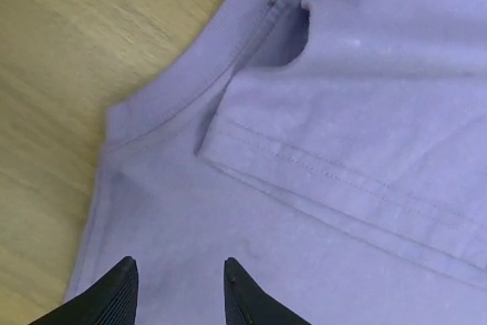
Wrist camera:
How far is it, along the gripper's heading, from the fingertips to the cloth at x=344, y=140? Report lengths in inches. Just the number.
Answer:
2.9
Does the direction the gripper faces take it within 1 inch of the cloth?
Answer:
no
